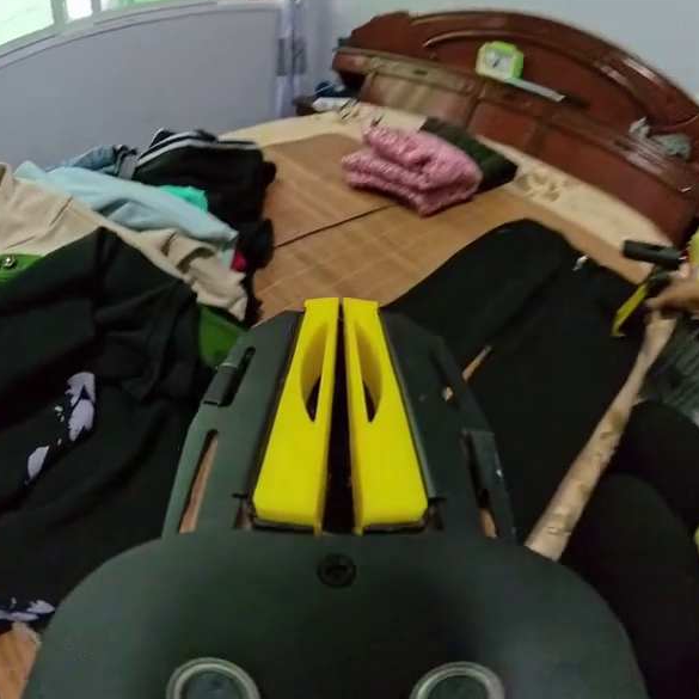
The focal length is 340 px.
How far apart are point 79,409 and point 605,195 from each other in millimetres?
1474

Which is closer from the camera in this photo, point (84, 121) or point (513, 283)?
point (513, 283)

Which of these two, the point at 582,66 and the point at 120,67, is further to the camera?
the point at 120,67

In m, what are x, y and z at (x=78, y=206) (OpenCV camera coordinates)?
(-0.354, -0.176, 0.321)

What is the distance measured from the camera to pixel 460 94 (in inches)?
45.71

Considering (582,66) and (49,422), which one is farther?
(582,66)

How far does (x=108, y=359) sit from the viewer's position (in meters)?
0.300

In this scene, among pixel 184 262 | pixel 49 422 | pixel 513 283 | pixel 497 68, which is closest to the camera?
pixel 49 422

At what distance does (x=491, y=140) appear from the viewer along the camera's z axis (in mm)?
1151

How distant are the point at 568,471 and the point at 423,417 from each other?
1.634ft

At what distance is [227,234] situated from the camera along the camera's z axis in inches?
19.07

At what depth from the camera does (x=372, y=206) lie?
864mm

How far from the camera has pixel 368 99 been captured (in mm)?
1489

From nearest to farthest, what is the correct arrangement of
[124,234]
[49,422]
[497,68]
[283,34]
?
[49,422]
[124,234]
[497,68]
[283,34]

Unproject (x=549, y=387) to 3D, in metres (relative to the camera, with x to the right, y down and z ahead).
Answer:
(0.343, 0.073, 0.523)

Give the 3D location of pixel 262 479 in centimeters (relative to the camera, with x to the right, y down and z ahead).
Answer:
(-1.8, 2.8, 6.8)

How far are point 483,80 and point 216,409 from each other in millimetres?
1626

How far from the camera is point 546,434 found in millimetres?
469

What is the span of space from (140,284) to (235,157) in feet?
1.721

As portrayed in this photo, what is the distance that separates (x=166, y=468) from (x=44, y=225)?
0.340m

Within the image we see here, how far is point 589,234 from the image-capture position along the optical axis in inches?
34.85

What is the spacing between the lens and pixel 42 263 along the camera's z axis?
24.2cm

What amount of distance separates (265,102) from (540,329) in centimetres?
223.4
